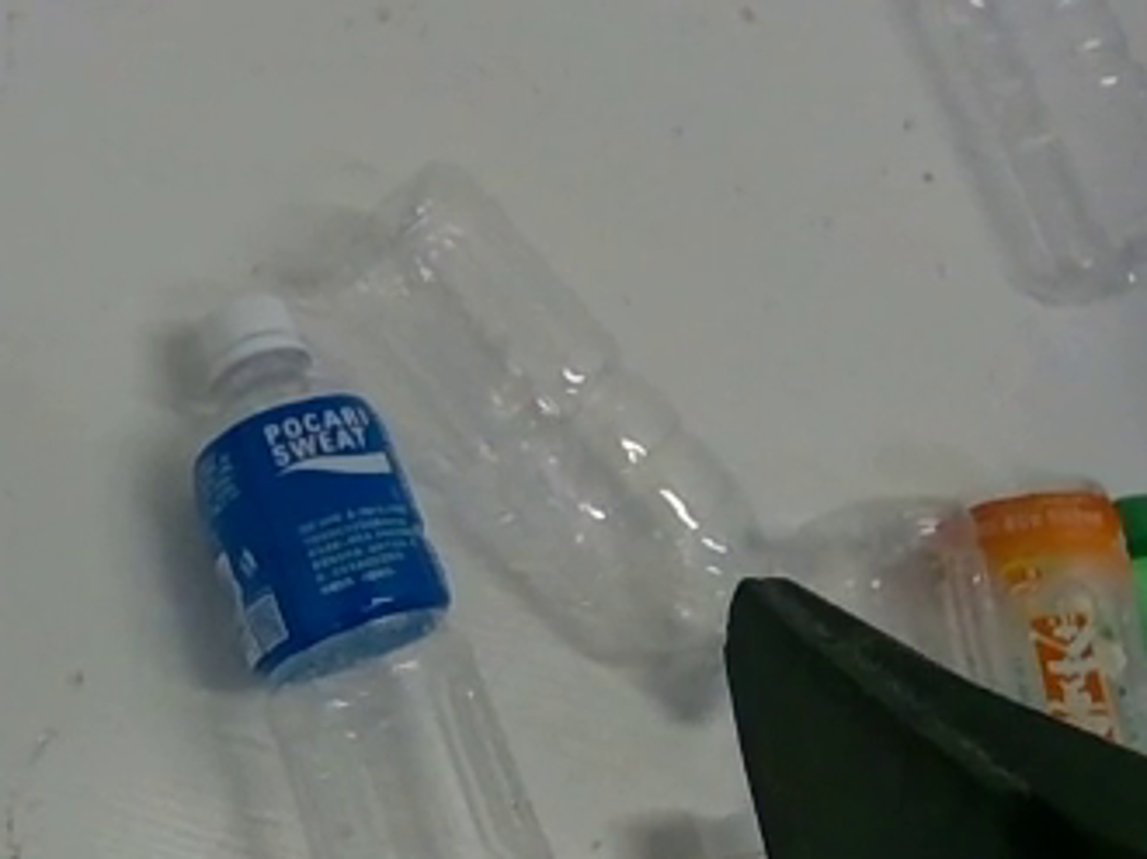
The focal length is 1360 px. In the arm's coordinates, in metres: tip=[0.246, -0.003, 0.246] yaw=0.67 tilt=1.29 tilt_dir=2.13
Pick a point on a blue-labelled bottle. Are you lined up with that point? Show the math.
Blue-labelled bottle: pixel (425, 839)
Spot straight below the gripper: (51, 847)
Offset right in the picture ≈ 0.111 m
Offset up in the picture ≈ 0.005 m
Picture right, in the arm's axes = (cos(yaw), sin(yaw)) = (cos(0.67), sin(0.67)) = (0.784, 0.621)
Picture up, in the arm's axes = (-sin(yaw), cos(yaw)) = (-0.621, 0.784)
Move = offset right × picture right + offset up × picture up = 0.111 × (0.784, 0.621) + 0.005 × (-0.621, 0.784) = (0.084, 0.073) m
New position = tip + move = (0.246, -0.003) + (0.084, 0.073) = (0.330, 0.070) m
Length of the move = √(0.084² + 0.073²) = 0.111 m
Lined up (within 0.02 m)? 0.111 ≥ 0.02, so no
